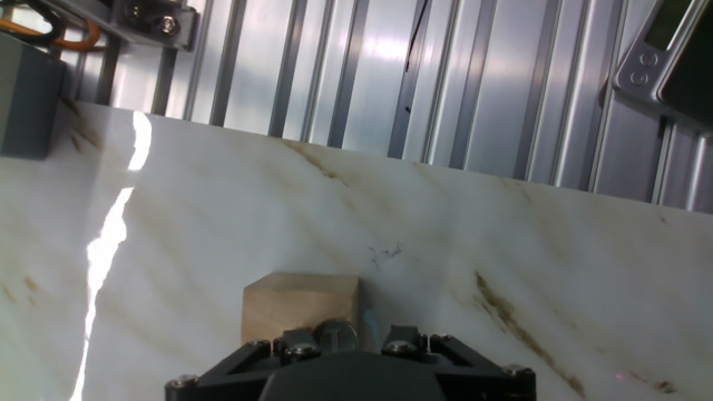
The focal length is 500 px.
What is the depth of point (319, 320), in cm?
26.4
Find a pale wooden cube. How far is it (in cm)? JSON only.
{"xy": [291, 301], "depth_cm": 26.5}
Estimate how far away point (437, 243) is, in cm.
31.9
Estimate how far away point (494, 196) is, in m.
0.316
